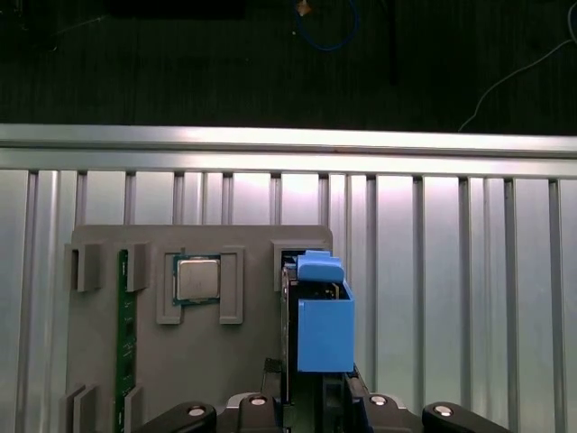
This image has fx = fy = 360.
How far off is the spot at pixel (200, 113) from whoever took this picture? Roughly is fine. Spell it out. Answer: forty-three inches
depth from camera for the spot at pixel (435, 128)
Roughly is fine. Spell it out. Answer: forty-five inches
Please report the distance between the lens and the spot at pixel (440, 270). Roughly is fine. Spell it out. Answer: twelve inches
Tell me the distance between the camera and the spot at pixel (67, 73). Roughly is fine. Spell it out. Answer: forty-two inches
